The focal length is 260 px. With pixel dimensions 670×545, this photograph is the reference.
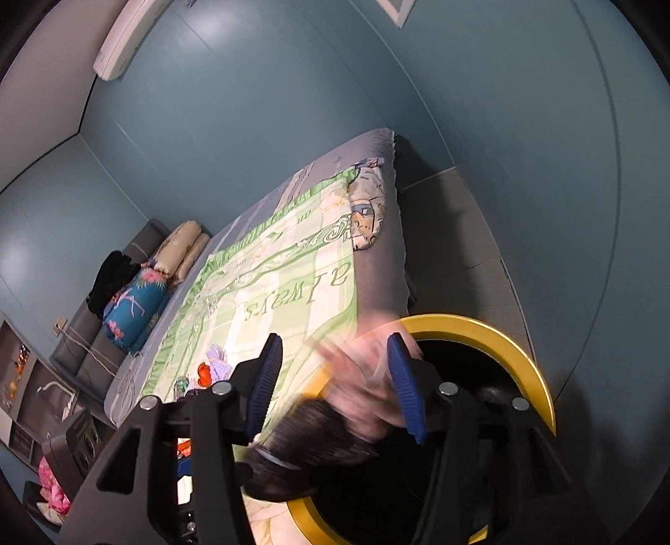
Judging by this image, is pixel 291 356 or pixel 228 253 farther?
pixel 228 253

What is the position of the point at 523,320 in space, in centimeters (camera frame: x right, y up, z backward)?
(58.8, -14.9, -63.6)

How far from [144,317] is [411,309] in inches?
67.03

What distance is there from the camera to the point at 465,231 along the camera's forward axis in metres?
1.05

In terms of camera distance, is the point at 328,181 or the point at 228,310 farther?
the point at 328,181

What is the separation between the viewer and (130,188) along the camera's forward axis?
197.7 centimetres

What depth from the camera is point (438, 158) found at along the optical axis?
1.43 m

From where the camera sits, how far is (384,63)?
107.1 cm

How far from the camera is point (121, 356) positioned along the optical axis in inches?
59.87

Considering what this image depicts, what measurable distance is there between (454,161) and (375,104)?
0.58 meters

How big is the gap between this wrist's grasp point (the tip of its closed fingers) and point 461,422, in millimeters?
78

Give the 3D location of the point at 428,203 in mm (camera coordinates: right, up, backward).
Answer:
(531, 393, -1362)

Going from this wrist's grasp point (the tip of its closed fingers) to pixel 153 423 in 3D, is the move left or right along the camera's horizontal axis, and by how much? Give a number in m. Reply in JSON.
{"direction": "left", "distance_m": 0.058}

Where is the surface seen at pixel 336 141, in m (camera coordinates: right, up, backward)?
(0.011, 0.828, -1.491)

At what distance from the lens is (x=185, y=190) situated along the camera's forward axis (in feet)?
6.33

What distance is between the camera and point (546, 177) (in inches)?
8.19

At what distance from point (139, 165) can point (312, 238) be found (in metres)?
2.27

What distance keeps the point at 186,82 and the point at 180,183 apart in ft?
3.00

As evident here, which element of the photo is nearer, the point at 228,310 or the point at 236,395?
the point at 236,395

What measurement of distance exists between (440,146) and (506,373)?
156.0cm

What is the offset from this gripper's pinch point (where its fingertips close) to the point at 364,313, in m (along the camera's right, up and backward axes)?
(0.053, -0.037, -0.324)

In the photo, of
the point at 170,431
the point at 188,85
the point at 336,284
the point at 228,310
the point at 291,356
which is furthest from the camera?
the point at 188,85

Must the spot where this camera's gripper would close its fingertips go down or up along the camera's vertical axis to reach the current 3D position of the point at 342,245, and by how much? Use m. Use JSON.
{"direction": "up", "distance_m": 0.099}

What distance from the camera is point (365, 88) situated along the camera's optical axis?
3.962 feet

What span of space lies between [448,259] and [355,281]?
0.67 metres

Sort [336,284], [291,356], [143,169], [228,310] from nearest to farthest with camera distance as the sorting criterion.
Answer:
[291,356], [336,284], [228,310], [143,169]

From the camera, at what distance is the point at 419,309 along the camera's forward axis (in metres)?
0.94
